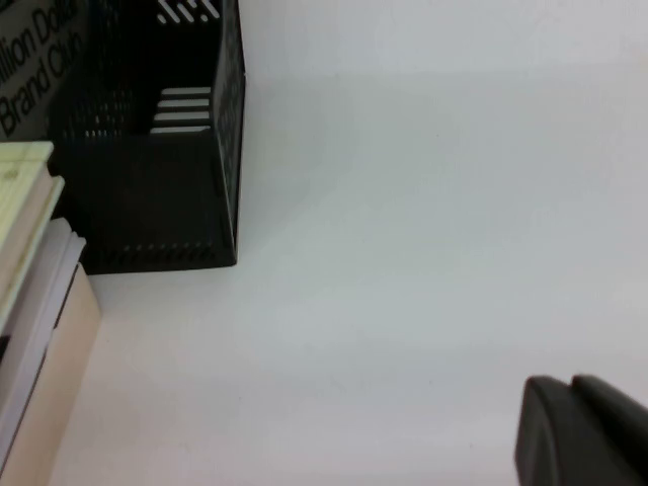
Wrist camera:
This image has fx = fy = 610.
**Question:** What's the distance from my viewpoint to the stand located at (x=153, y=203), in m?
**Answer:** 0.330 meters

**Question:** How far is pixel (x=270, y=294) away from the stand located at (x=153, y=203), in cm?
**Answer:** 8.1 centimeters

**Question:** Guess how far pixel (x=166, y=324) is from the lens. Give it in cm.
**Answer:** 33.4 centimeters

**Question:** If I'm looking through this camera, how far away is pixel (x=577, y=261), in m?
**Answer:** 0.361 meters

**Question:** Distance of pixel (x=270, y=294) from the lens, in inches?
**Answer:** 13.7 inches

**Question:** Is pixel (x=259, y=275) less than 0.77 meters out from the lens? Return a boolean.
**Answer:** True

